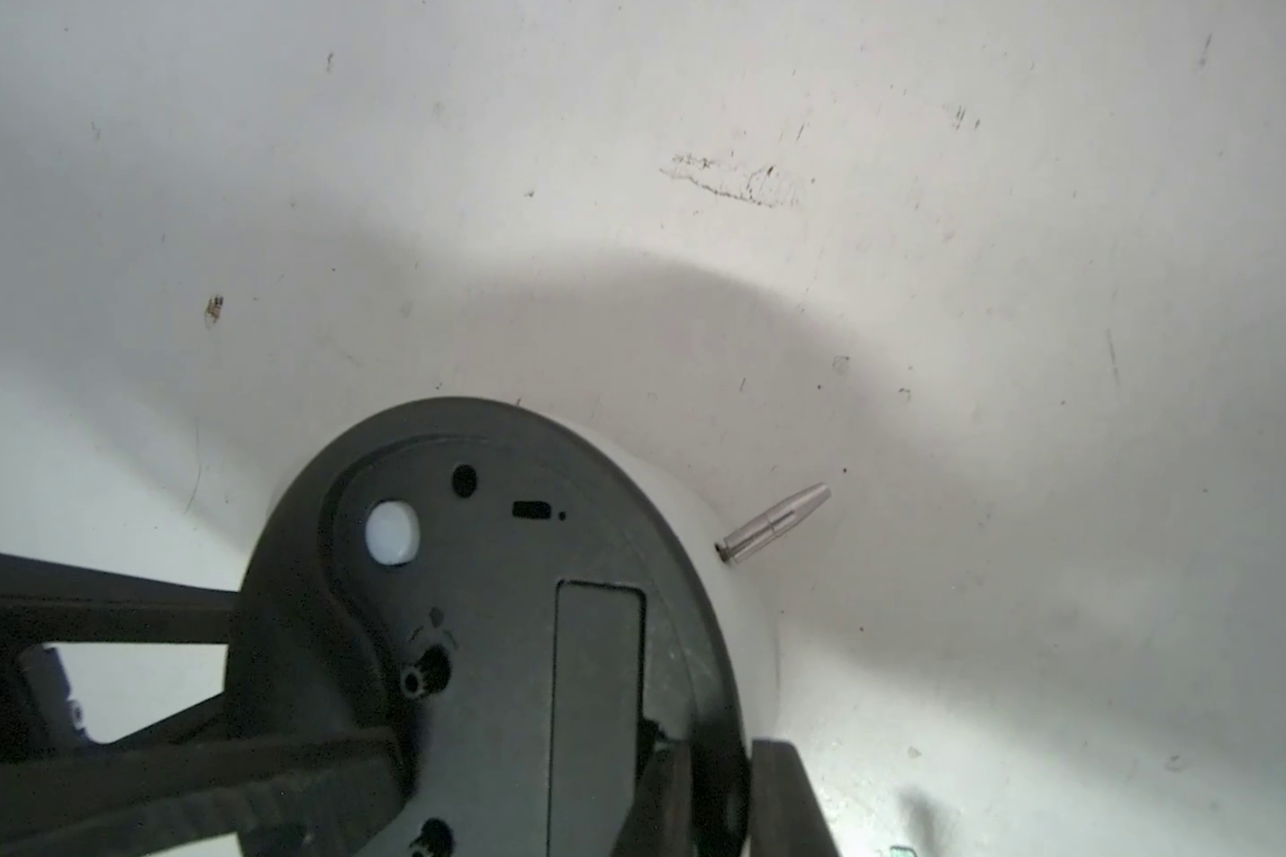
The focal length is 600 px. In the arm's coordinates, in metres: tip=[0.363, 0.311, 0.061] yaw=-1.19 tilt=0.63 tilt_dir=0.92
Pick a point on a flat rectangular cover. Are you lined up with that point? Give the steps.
Flat rectangular cover: at (599, 747)
Where the gripper would land if it went straight down: (742, 654)
Offset right in the image ≈ -0.009 m
Offset up in the image ≈ 0.001 m
Image right, in the arm's axes = (cos(yaw), sin(yaw)) = (cos(-1.19), sin(-1.19)) = (0.372, -0.928)
Image up, in the arm's axes = (-sin(yaw), cos(yaw)) = (0.928, 0.372)
Move = offset right × image right + offset up × image up = -0.009 × (0.372, -0.928) + 0.001 × (0.928, 0.372) = (-0.002, 0.009) m
New position = tip + move = (0.363, 0.311) + (-0.002, 0.009) = (0.361, 0.320) m
Length of the move = √((-0.002)² + 0.009²) = 0.009 m
Lined up (within 0.02 m)? 0.009 < 0.02, so yes
